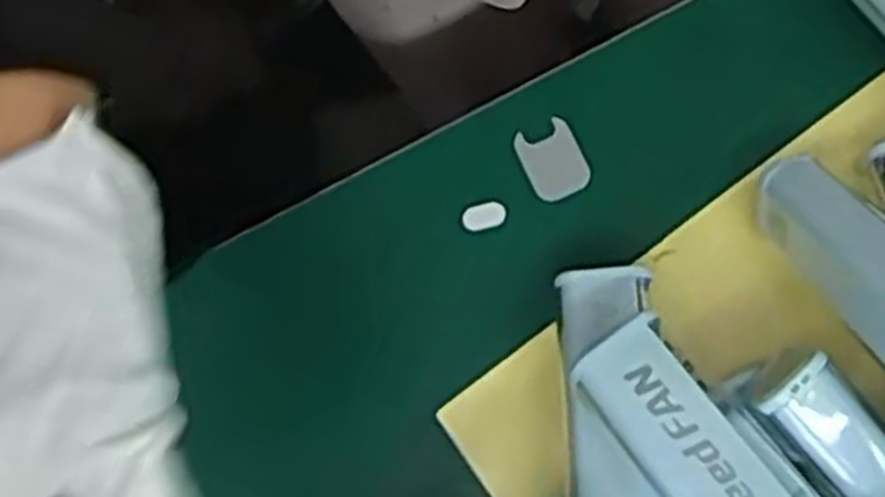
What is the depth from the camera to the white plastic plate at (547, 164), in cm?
44.6
